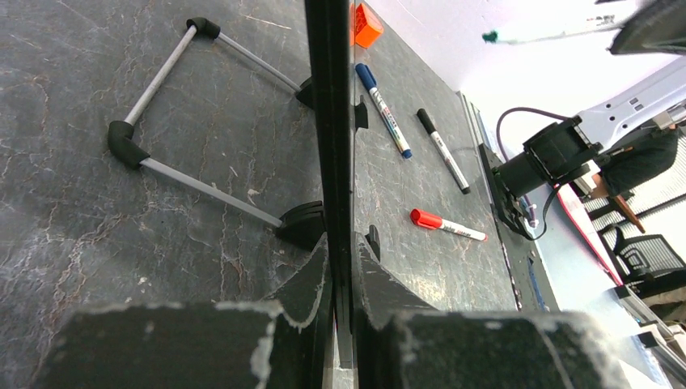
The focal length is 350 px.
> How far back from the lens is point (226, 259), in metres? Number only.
0.184
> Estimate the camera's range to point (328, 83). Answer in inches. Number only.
2.4
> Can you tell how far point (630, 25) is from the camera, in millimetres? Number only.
140
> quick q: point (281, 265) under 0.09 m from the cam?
no
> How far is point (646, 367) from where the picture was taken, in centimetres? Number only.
64.4
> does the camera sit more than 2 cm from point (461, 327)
yes
